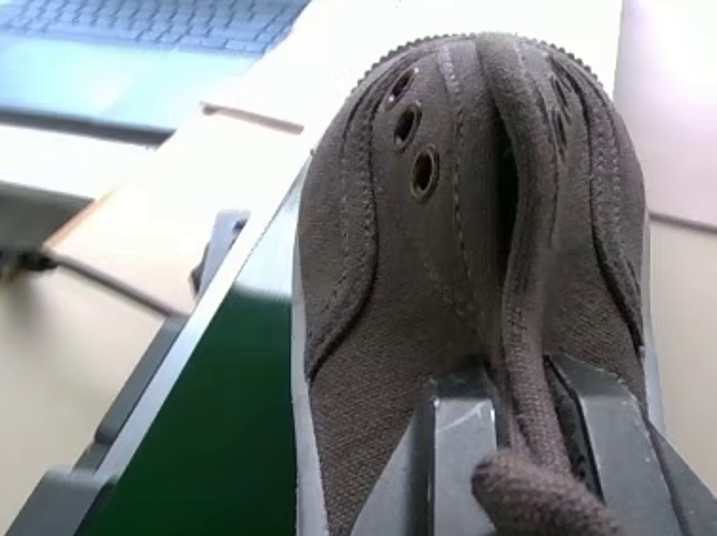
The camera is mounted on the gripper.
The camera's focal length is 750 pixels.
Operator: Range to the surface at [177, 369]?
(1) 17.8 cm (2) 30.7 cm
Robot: (1) 17.8 cm
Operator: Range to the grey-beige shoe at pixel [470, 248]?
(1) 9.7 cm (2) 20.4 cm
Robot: (1) 9.7 cm
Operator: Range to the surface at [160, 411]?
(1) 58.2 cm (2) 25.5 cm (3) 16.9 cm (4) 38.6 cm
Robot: (3) 16.9 cm
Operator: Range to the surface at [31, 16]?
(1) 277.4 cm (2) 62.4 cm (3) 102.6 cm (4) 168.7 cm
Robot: (2) 62.4 cm
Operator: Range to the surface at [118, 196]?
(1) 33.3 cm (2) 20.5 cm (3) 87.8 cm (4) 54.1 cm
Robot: (1) 33.3 cm
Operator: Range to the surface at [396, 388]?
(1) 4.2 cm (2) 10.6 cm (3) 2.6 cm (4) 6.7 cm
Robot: (2) 10.6 cm
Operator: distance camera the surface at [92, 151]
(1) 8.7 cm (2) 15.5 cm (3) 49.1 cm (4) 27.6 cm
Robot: (3) 49.1 cm
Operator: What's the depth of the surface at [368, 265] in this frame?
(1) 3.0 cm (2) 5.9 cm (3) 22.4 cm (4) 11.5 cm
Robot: (4) 11.5 cm
